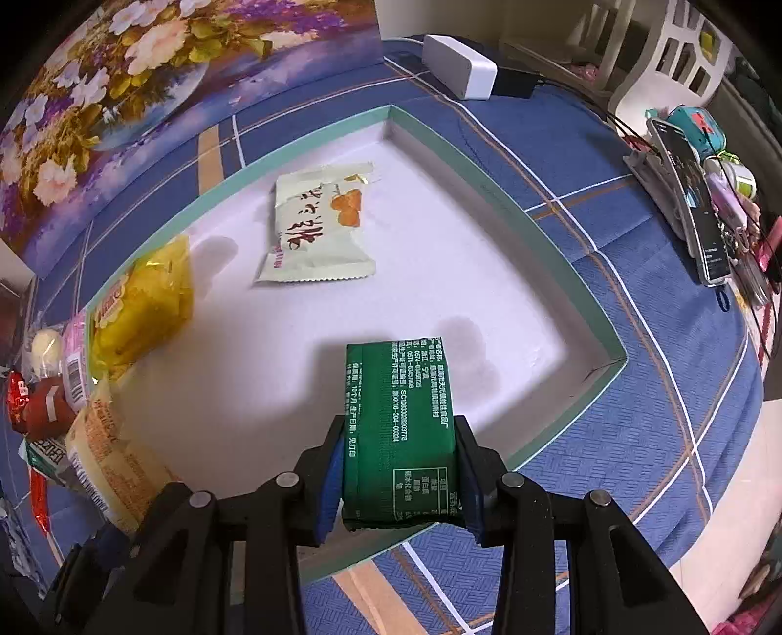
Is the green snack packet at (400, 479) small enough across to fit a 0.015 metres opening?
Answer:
no
